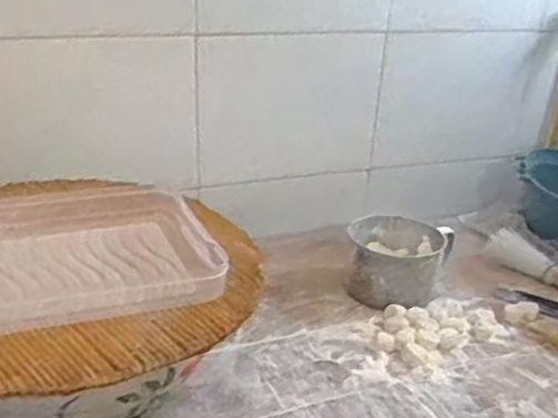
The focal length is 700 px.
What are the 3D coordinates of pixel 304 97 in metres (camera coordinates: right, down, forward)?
(0.048, -0.195, 1.276)

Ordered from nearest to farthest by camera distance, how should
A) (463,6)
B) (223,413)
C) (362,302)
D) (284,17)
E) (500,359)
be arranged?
(223,413)
(500,359)
(362,302)
(463,6)
(284,17)

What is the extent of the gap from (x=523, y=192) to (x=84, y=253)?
0.787 m

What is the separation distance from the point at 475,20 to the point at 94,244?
82.3 centimetres

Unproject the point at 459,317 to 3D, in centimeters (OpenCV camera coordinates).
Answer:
(25.0, 15.0, 94.4)

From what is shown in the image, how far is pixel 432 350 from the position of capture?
2.853 feet

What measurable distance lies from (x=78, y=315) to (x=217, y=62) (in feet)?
2.388

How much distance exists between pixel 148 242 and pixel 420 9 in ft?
2.424

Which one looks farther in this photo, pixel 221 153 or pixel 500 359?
pixel 221 153

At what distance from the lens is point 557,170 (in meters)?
1.203

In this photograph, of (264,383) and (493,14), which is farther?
(493,14)

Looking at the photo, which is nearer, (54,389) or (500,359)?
(54,389)

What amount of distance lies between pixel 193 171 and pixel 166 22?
9.00 inches

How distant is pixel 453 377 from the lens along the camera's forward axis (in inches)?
32.99

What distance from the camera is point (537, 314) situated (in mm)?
957

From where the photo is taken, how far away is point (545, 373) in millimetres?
856

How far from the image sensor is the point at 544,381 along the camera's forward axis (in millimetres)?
840

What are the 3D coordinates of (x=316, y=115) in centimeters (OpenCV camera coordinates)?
(7.0, -16.3, 128.1)

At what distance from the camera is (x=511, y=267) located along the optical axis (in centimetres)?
108.3

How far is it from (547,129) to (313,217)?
1.598ft

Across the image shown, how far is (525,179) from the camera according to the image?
3.932 ft

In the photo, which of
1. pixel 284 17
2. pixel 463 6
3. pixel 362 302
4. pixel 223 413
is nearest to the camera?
pixel 223 413

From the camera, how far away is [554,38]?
119.8cm
